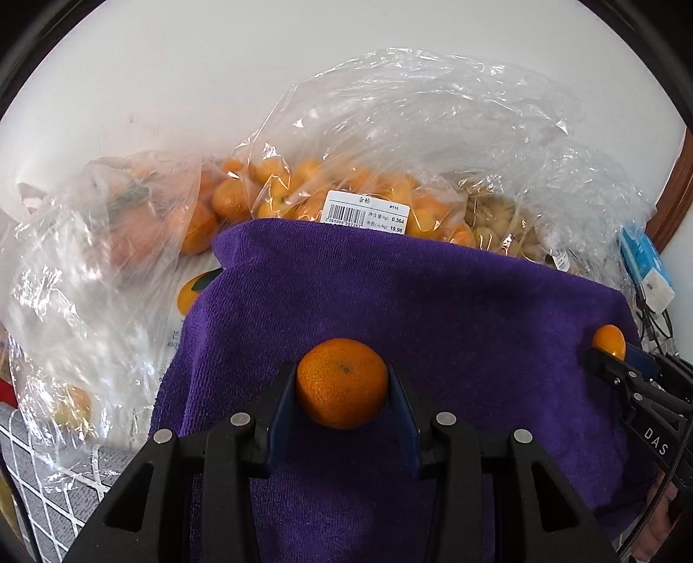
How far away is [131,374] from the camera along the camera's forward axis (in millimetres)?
116

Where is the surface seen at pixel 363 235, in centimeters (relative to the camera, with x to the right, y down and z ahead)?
(1.2, -3.6, 14.6)

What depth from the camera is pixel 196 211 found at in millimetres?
156

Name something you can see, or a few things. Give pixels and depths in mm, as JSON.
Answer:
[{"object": "round mandarin", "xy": [342, 383], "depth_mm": 98}, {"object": "purple towel", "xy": [433, 303], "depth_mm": 156}]

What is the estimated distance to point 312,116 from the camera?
0.156 meters

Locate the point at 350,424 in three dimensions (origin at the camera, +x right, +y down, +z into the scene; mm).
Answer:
(3, 49, 98)

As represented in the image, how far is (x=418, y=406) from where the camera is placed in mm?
81

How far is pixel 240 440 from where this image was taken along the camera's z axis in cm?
6.7

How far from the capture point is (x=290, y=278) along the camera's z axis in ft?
0.452

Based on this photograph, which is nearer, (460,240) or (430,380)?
(430,380)

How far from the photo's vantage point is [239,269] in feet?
0.407

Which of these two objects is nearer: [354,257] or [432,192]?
[354,257]

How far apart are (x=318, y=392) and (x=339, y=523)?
6.7 centimetres

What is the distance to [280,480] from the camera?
9.7 centimetres

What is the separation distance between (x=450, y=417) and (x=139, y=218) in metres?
0.195

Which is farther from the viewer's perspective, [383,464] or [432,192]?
[432,192]

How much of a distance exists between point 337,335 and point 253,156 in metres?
0.140

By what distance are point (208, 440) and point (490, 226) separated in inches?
8.75
